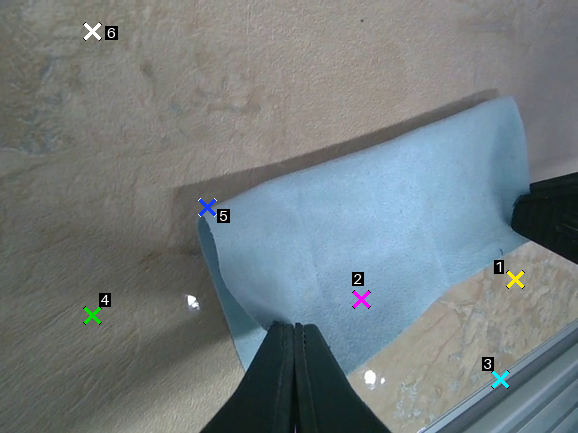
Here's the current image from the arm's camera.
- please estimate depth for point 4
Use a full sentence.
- The distance from the camera to point 4 is 8.4 centimetres.
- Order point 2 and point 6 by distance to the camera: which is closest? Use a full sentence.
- Of point 2 and point 6, the lower depth value goes to point 6.
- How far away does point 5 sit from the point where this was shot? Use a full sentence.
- The depth of point 5 is 9.4 centimetres.
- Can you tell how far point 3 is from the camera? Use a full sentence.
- Point 3 appears at a camera distance of 20.1 centimetres.
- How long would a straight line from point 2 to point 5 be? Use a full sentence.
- The 3D distance between point 2 and point 5 comes to 6.1 centimetres.
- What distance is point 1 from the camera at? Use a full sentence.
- Measured from the camera, point 1 is 18.7 centimetres away.
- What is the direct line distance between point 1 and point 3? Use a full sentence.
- The vector from point 1 to point 3 has a length of 6.2 centimetres.
